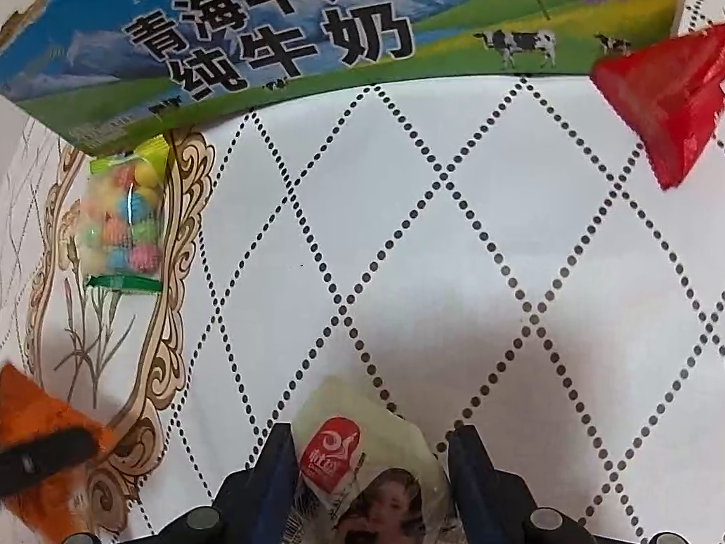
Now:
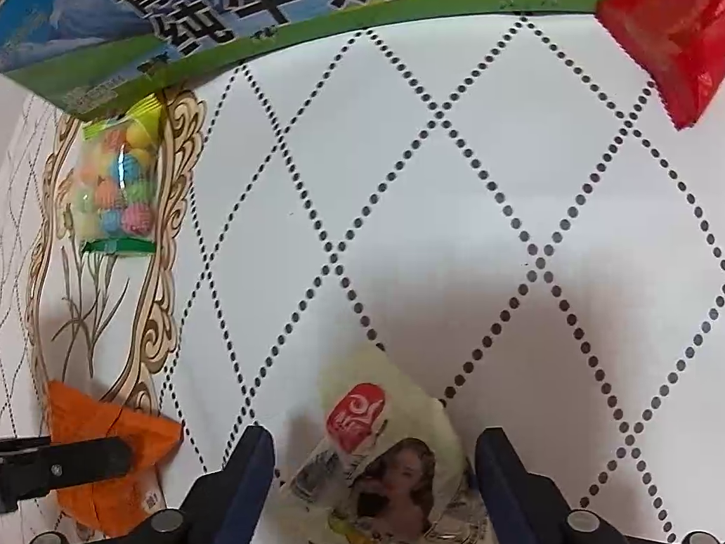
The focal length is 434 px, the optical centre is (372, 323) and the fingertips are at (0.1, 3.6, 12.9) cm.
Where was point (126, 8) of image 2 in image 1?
[143, 50]
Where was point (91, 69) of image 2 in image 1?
[102, 106]
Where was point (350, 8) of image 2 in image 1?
[361, 65]
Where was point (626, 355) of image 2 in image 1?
[610, 402]
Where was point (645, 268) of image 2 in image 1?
[629, 324]
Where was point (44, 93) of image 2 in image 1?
[50, 124]
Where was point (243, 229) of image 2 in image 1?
[254, 276]
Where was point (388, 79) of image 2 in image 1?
[394, 137]
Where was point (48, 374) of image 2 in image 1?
[49, 402]
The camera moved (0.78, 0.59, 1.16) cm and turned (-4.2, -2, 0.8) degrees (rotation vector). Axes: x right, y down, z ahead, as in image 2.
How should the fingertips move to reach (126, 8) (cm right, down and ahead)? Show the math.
In image 1: (143, 50)
Lens distortion: too large to triangulate
Depth by eye ≈ 12.7 cm
Right of the camera ≈ -10.6 cm
Down from the camera ≈ -13.7 cm
From the fingertips = (right, down, depth) - fingertips = (-10.6, -13.7, 12.7) - (0.1, 3.6, 12.9) = (-10.7, -17.3, -0.2) cm
Between the fingers? no
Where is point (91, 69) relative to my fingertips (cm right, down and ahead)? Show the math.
In image 1: (102, 106)
Lens distortion: too large to triangulate
Depth by eye ≈ 16.5 cm
Right of the camera ≈ -15.0 cm
Down from the camera ≈ -13.6 cm
From the fingertips = (right, down, depth) - fingertips = (-15.0, -13.6, 16.5) - (0.1, 3.6, 12.9) = (-15.1, -17.2, 3.6) cm
Between the fingers? no
